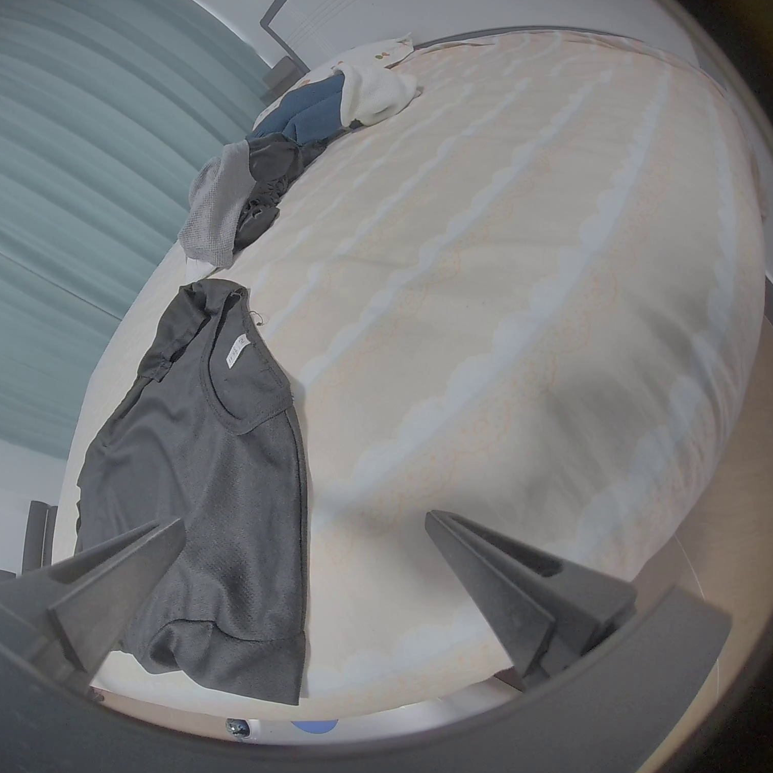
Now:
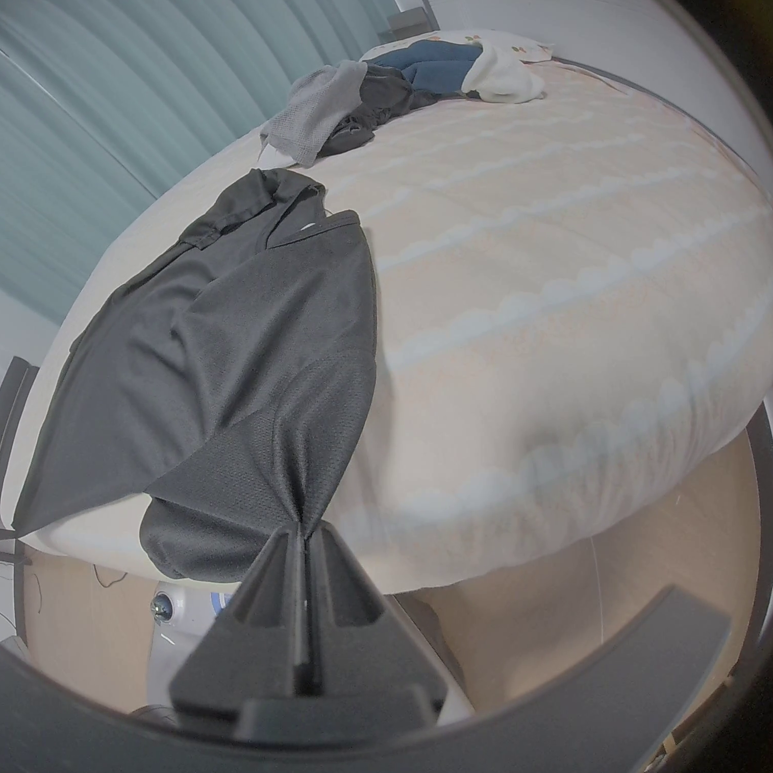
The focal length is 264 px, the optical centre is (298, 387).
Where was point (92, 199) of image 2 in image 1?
[62, 335]
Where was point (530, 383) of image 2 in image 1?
[506, 479]
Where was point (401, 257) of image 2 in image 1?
[329, 355]
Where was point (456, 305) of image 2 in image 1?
[398, 402]
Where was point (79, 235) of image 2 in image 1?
[61, 371]
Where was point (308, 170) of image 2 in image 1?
[229, 271]
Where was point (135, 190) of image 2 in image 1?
[100, 317]
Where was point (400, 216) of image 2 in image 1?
[318, 301]
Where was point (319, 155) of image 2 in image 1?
[235, 251]
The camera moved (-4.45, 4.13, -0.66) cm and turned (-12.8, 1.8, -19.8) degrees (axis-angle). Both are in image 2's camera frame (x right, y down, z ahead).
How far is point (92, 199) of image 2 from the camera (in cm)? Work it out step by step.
Match in image 1: (62, 335)
Lens distortion: too large to triangulate
Estimated depth ≈ 115.2 cm
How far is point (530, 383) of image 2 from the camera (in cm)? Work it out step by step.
Match in image 1: (506, 479)
Lens distortion: too large to triangulate
Estimated depth ≈ 9.8 cm
